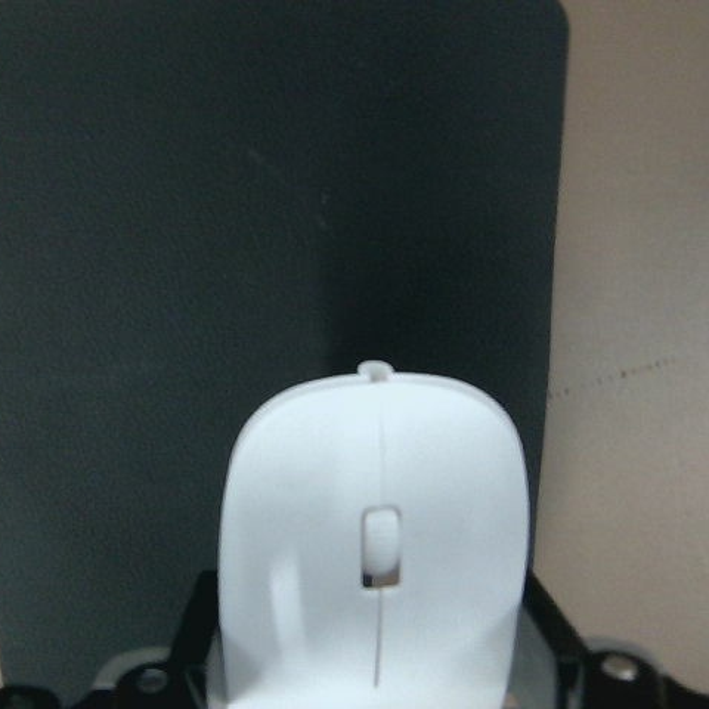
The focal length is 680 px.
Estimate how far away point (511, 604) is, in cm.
12.9
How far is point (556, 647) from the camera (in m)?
0.121
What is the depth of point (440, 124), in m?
0.177
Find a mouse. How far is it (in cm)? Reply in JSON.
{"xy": [375, 508], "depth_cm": 11.8}
